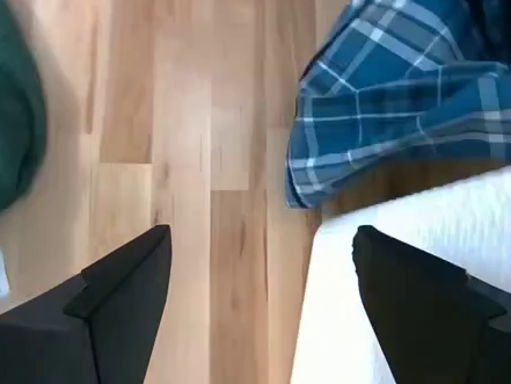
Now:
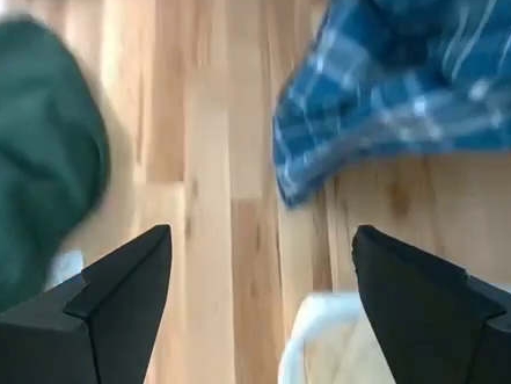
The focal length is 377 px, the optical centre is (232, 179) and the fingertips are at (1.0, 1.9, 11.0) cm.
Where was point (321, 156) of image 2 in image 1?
[371, 154]
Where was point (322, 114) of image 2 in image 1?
[383, 100]
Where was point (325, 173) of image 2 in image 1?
[356, 172]
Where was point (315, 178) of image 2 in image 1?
[344, 177]
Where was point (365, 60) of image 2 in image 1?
[448, 40]
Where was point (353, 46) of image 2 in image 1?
[431, 20]
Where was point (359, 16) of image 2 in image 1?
out of view
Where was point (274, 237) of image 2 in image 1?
[261, 237]
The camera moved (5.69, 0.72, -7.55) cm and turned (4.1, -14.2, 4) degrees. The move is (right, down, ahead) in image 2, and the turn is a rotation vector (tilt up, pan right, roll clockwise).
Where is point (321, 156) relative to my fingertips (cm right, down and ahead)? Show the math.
In image 1: (371, 154)
Lens distortion: small
Without the rotation = (371, 154) rotated by (-4.1, 14.2, -4) degrees = (488, 165)
Parallax in x = 488 - 321 = 167 px
Pixels from centre = 488 - 232 = 256 px
Depth = (focal length * move right - pixels from centre * move ahead) / parallax = (377 * 5.69 - 256 * (-7.55)) / 167 = (2145.13 - (-1932.8)) / 167 = 4077.93 / 167 = 24.4 cm
Right of the camera = (x - centre x) * depth / focal length = (321 - 232) * 24.4 / 377 = 5.8 cm
Down from the camera = (y - centre y) * depth / focal length = (156 - 179) * 24.4 / 377 = -1.5 cm
From the fingertips = (right, down, depth) - fingertips = (5.8, -1.5, 24.4) - (1.0, 1.9, 11.0) = (4.8, -3.4, 13.4) cm
Between the fingers? no
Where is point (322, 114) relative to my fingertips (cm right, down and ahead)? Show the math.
In image 1: (383, 100)
Lens distortion: small
Without the rotation = (383, 100) rotated by (-4.1, 14.2, -4) degrees = (497, 103)
Parallax in x = 497 - 322 = 175 px
Pixels from centre = 497 - 232 = 265 px
Depth = (focal length * move right - pixels from centre * move ahead) / parallax = (377 * 5.69 - 265 * (-7.55)) / 175 = (2145.13 - (-2000.75)) / 175 = 4145.88 / 175 = 23.7 cm
Right of the camera = (x - centre x) * depth / focal length = (322 - 232) * 23.7 / 377 = 5.7 cm
Down from the camera = (y - centre y) * depth / focal length = (114 - 179) * 23.7 / 377 = -4.1 cm
From the fingertips = (right, down, depth) - fingertips = (5.7, -4.1, 23.7) - (1.0, 1.9, 11.0) = (4.7, -6.0, 12.7) cm
Between the fingers? no
